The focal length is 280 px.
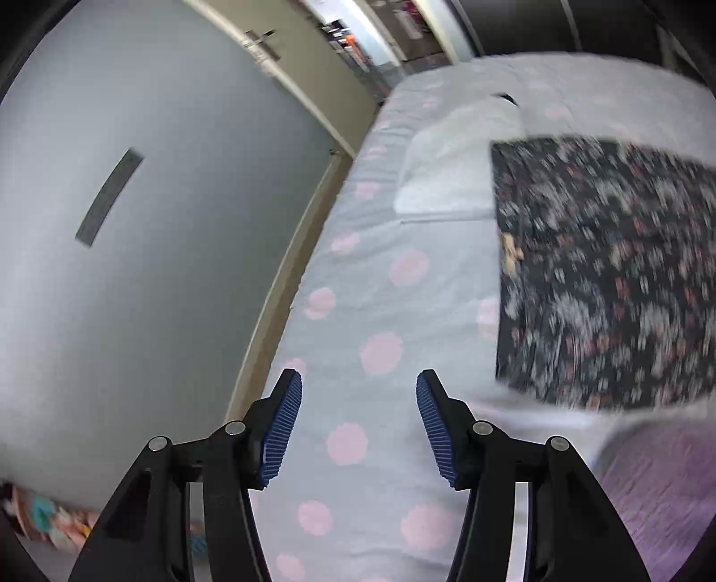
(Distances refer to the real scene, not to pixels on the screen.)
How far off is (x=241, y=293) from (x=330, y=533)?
4.008ft

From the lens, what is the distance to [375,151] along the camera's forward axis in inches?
26.19

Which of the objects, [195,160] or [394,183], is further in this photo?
[195,160]

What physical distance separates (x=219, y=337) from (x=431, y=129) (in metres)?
1.270

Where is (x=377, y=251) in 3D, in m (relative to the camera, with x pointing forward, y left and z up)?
(0.518, -0.038, 0.099)

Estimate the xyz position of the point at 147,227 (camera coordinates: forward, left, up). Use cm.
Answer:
(92.0, 92.2, 33.6)

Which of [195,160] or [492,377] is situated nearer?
[492,377]

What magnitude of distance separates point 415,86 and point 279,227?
1035 mm

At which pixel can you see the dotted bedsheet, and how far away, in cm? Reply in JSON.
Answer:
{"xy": [381, 314], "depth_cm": 45.9}

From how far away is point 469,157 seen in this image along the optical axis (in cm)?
41.3

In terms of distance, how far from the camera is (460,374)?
0.356 metres

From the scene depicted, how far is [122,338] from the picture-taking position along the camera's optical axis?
0.865m

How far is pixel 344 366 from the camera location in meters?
0.460

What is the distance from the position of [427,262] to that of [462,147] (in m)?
0.238

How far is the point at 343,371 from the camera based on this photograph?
1.505 ft

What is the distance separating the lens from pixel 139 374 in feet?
3.030

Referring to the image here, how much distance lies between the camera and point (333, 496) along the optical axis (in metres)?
0.382

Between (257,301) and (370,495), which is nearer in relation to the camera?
(370,495)
